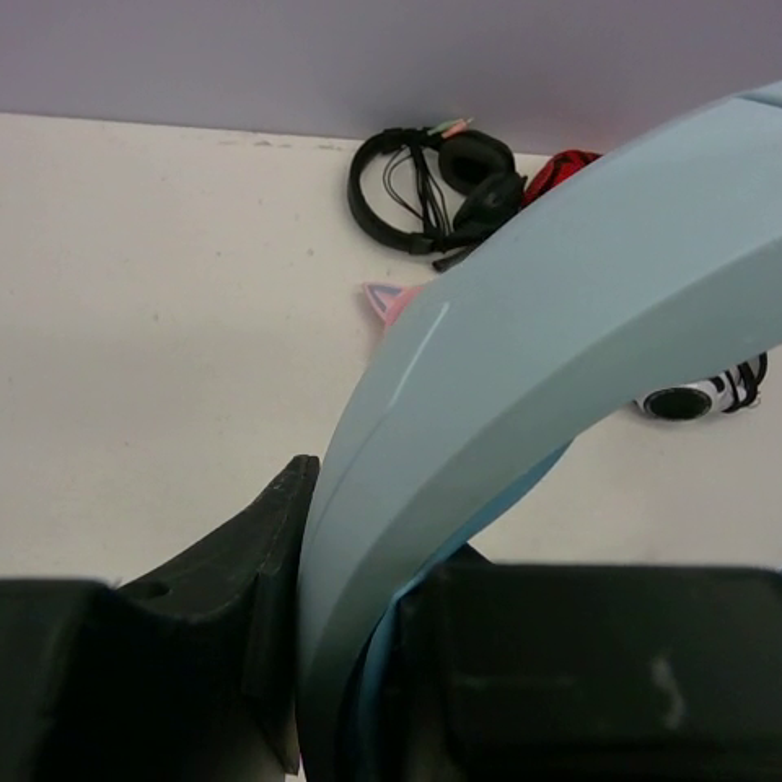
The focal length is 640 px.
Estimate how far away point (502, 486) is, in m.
0.065
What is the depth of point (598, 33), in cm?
64.7
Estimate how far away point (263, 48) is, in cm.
63.1
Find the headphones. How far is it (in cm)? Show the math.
Pixel: (474, 162)
Opposite edges: (347, 199), (522, 177)
Apparent span = √((522 - 347)² + (199 - 177)²) = 176 px
Actual span ≈ 19.6 cm
Distance = focal length × actual span / apparent span = 640 × 19.6 / 176 = 71.3 cm
